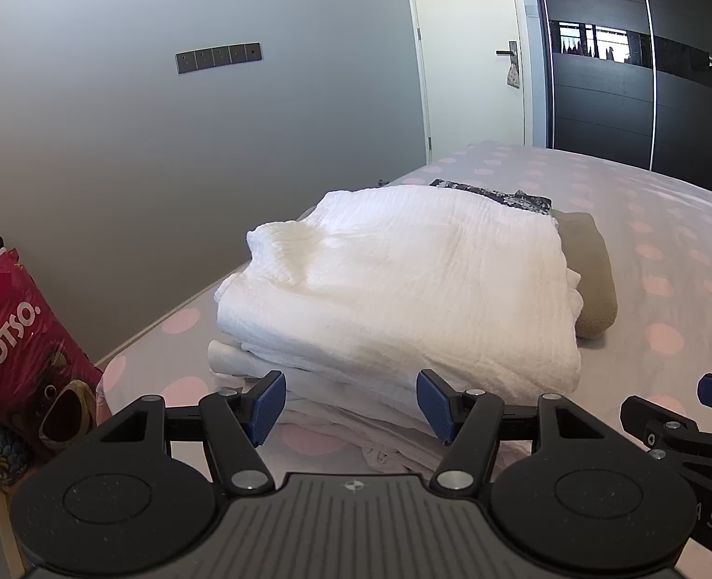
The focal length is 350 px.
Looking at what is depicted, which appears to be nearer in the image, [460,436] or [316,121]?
[460,436]

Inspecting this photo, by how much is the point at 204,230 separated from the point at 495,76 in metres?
1.834

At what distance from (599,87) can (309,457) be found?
2.279 m

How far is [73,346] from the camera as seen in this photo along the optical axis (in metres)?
0.848

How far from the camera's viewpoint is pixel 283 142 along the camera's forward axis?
1.370 metres

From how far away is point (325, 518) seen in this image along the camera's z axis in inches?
1.96

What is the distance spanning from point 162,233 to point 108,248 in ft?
0.704

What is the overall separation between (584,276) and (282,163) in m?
1.311

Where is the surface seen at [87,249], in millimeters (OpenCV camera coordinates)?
(-877, -135, 888)

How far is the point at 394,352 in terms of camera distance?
0.166m

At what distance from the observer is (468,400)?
0.099 m

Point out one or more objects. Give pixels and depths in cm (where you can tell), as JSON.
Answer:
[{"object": "polka-dot bedsheet", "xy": [652, 244], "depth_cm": 51.9}, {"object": "folded white crinkled garment", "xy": [398, 281]}]

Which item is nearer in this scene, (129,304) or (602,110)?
(129,304)

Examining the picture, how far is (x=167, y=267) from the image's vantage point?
3.827 feet

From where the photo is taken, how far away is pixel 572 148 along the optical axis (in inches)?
67.50

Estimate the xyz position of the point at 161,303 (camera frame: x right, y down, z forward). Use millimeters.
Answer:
(-744, 50, 1190)

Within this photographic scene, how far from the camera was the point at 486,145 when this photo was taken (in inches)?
50.07

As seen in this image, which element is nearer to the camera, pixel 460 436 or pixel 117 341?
pixel 460 436
